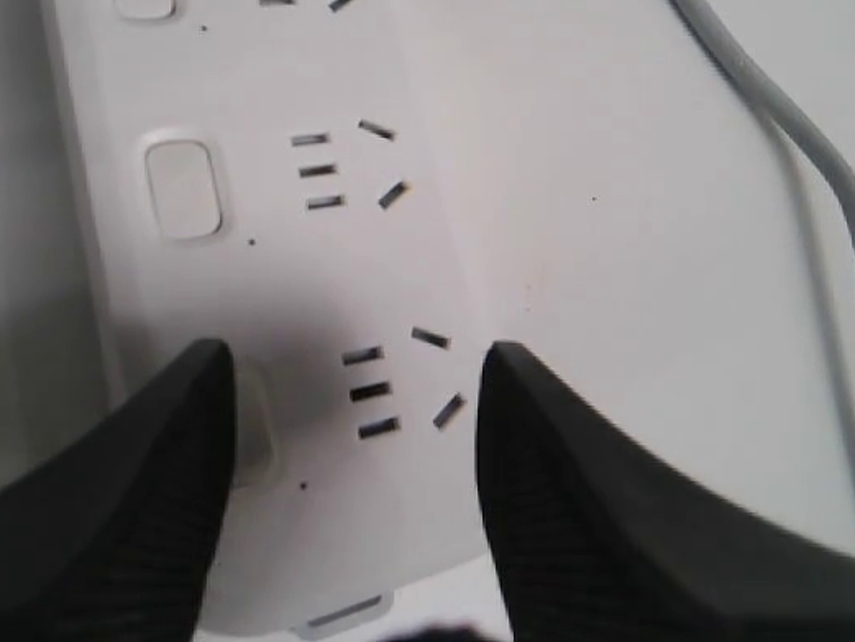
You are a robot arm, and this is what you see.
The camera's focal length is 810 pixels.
1. To set a sponge in the opposite half of the image from the switch at pixel <179, 169>, should the robot put it in the left or right half?
Right.
2. If air were blown at the switch at pixel <179, 169> from the outside inward toward the photo's middle, which way would the switch at pixel <179, 169> be pushed, right or left?
Right.
